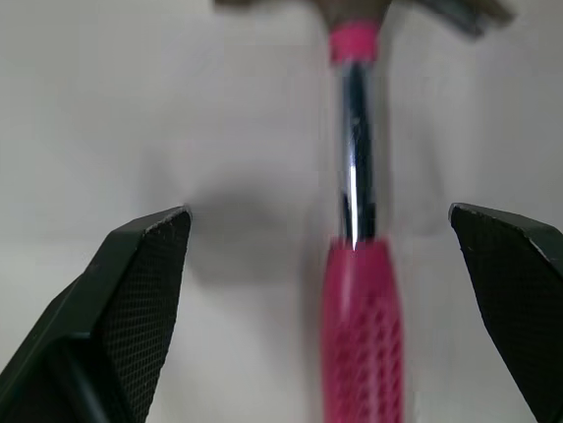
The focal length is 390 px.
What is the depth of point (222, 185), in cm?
10.0
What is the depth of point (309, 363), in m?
0.107
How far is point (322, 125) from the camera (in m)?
0.102
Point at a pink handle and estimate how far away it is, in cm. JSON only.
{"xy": [362, 325], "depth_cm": 9.2}
